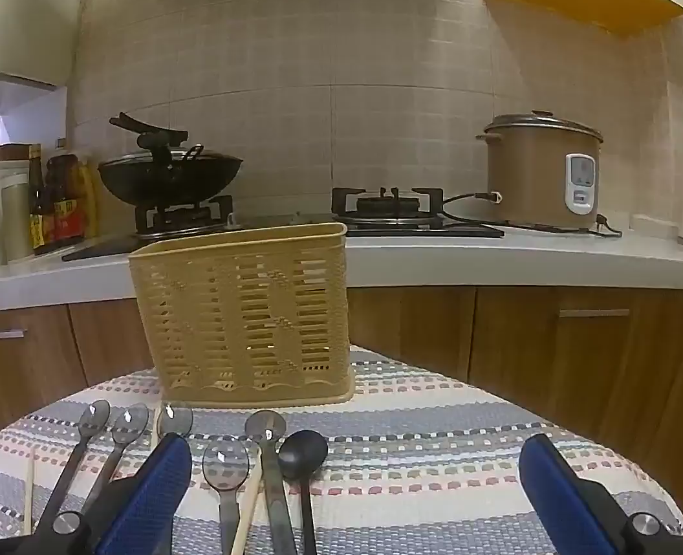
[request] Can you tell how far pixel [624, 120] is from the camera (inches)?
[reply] 37.8
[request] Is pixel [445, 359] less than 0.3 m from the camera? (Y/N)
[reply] N.
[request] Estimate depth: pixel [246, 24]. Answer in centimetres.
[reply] 91.6
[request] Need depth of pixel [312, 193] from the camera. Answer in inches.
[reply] 40.4
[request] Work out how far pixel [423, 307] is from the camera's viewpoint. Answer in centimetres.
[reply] 49.9
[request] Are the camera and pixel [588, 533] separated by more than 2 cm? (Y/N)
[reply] Y.
